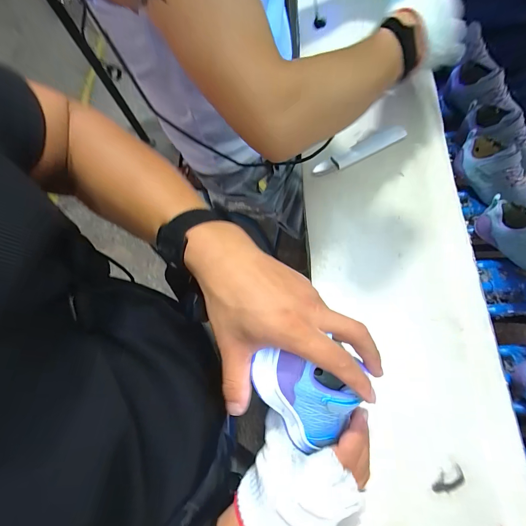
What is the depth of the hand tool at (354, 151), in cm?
47.9
